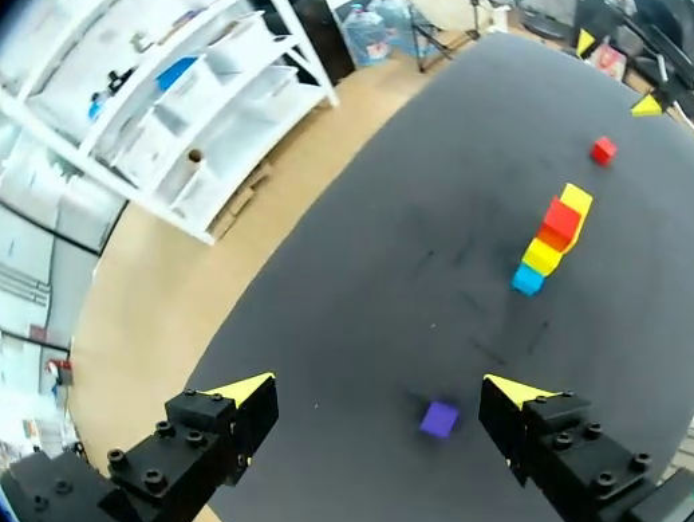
Depth estimate for pixel [491, 122], please.
Options: 53.0 inches | 7.5 inches | 27.6 inches | 14.3 inches
=> 14.3 inches
Which object, pixel [172, 324] or pixel [548, 95], has more distance to the camera?
Options: pixel [172, 324] | pixel [548, 95]
=> pixel [172, 324]
Pixel [496, 408] and pixel [307, 197]: which one is nearer to the camera?
Options: pixel [307, 197] | pixel [496, 408]
=> pixel [496, 408]
Quick one: how much further out is pixel [263, 188] than pixel [558, 161]?
Options: 33.9 inches | 48.0 inches
=> 48.0 inches
Taking depth into account, what's the distance between pixel [263, 188] and pixel [172, 324]?
Options: 67.3 inches | 38.6 inches | 12.7 inches | 22.1 inches
=> 38.6 inches
